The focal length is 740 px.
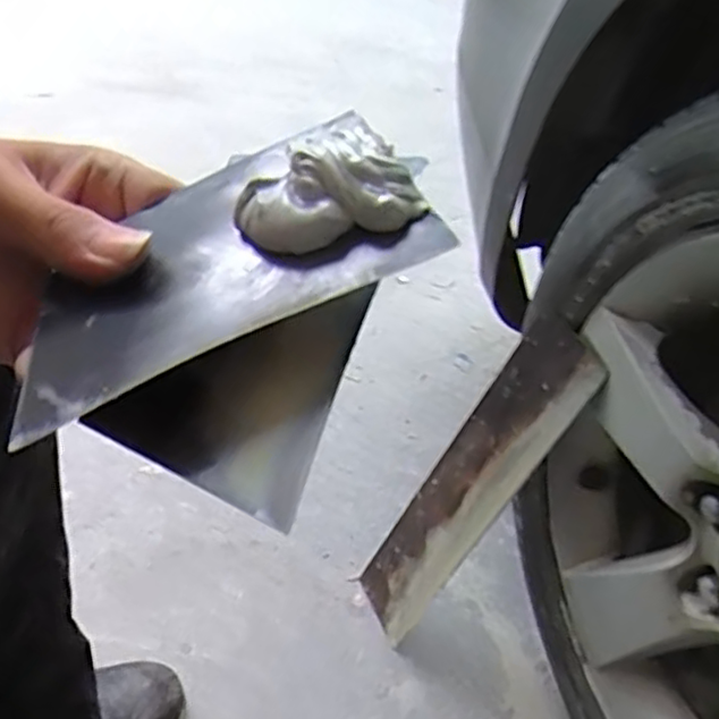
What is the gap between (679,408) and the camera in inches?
20.50

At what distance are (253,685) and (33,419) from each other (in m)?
0.58

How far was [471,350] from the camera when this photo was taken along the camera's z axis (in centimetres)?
112.2

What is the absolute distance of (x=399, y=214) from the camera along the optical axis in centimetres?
20.7

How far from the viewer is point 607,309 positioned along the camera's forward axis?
1.842 feet

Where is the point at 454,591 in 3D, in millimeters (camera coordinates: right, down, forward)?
(100, 245, 785)

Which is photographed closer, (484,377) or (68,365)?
(68,365)

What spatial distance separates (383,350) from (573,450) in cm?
51.1

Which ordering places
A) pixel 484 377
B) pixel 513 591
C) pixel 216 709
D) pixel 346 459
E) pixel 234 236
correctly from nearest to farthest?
pixel 234 236 < pixel 216 709 < pixel 513 591 < pixel 346 459 < pixel 484 377

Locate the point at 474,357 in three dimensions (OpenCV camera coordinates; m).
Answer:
(0.172, -0.003, 1.108)

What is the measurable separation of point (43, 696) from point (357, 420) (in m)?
0.56

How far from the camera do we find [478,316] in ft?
3.84

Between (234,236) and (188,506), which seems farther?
(188,506)

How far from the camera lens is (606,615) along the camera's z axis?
0.62m

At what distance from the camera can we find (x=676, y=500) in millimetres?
532

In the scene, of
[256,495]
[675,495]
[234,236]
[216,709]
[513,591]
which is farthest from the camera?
[513,591]

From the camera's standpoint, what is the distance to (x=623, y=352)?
1.787 ft

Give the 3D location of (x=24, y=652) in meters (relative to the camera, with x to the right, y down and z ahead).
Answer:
(-0.212, 0.185, 0.469)

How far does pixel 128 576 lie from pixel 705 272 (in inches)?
24.07

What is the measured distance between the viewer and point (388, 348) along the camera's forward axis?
1122mm

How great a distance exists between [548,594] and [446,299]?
0.62 metres

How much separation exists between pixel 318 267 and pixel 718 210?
35.0 cm

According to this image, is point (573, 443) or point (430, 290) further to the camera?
point (430, 290)
